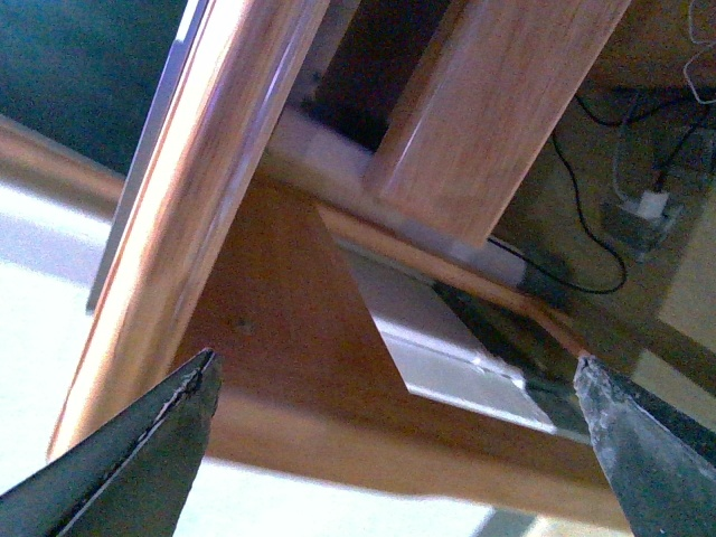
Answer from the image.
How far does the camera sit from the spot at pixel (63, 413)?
144 millimetres
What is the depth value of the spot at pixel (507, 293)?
781 millimetres
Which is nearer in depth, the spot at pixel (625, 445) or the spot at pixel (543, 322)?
the spot at pixel (625, 445)
